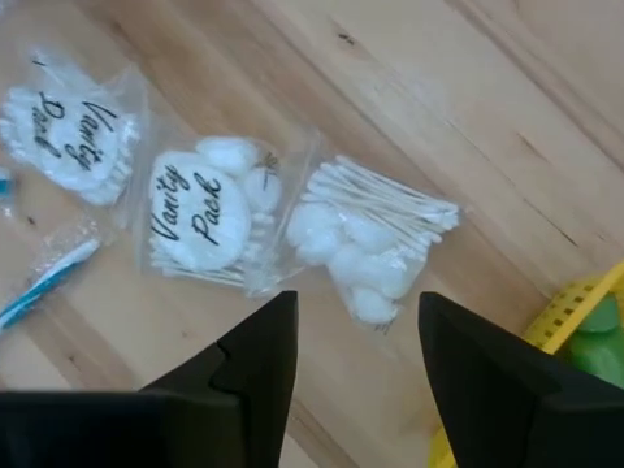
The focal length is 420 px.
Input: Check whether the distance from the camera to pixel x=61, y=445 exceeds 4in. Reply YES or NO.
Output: NO
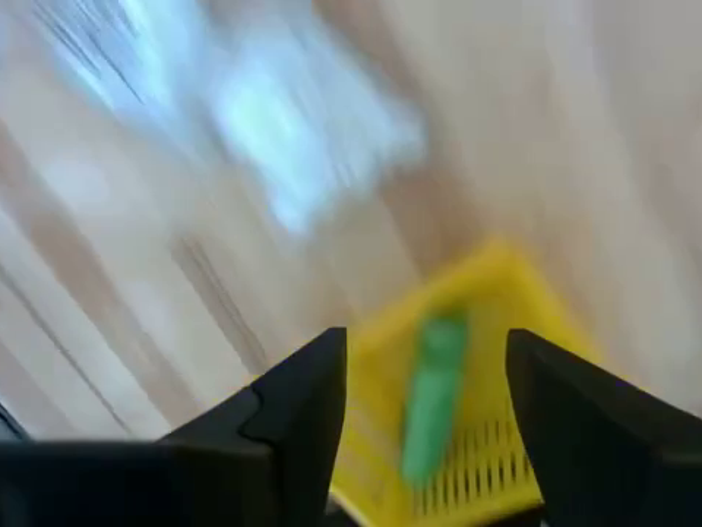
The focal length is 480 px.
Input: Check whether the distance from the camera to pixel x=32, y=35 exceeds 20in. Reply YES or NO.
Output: NO
